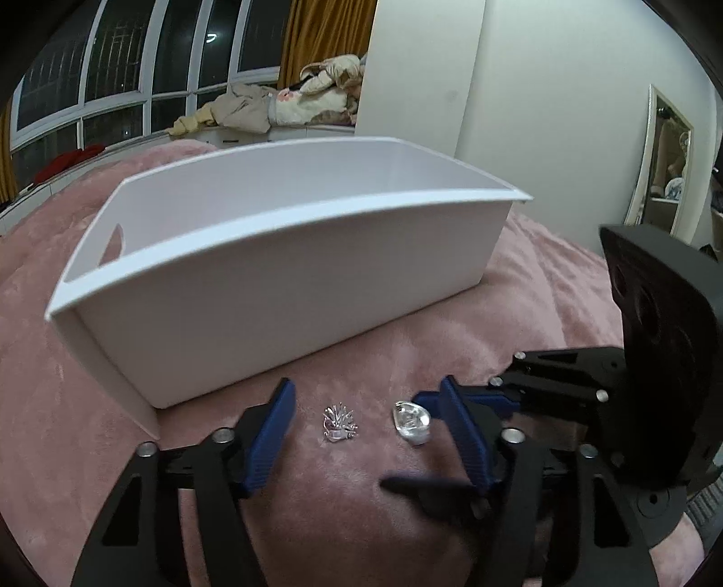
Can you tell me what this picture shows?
Black gripper fingers with blue pads reach toward two small shiny silvery objects on a soft pink blanket, beside a white box.
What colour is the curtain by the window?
The curtain is a golden brown.
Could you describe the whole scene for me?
A white open-topped container sits on a plush pink blanket, with two small shiny pieces and black gripper parts in front of it. Behind it are dark window panes, a golden-brown curtain and a heap of fabric on a ledge. A mirror leans against the pale wall on the right.
Please tell me the depth of the white bin at pixel (280, 289) as seen from the camera.
approx. 118 millimetres
What distance separates the spiky brooch at pixel (339, 422) from the camera?
approx. 134 millimetres
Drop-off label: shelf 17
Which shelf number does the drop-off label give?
Shelf 17.
Judge whether the pink bed blanket at pixel (519, 342) lies more than 400 millimetres away from the camera. Reply YES or NO.
NO
